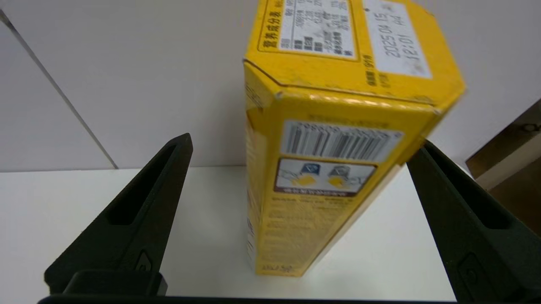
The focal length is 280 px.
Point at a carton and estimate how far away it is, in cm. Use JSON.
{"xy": [338, 88], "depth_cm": 6.5}
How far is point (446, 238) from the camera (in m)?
0.085
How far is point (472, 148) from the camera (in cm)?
32.7
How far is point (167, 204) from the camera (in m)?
0.092
